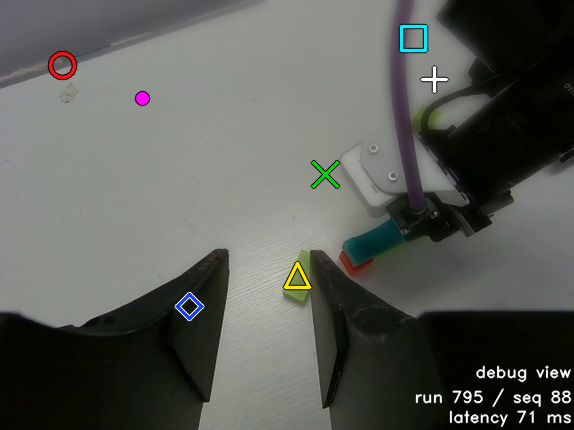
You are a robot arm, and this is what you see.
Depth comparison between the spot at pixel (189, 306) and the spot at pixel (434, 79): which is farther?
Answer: spot at pixel (434, 79)
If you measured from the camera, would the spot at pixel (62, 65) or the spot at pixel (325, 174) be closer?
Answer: spot at pixel (325, 174)
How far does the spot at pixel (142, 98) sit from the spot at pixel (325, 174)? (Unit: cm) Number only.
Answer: 27.6
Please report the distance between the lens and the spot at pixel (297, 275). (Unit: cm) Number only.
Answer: 36.7
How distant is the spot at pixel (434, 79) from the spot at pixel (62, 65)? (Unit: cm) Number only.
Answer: 54.1
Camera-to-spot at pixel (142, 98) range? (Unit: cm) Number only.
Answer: 48.7
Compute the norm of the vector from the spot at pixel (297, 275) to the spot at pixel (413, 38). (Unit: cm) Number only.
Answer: 38.8
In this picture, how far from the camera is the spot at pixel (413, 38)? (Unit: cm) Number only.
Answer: 50.4
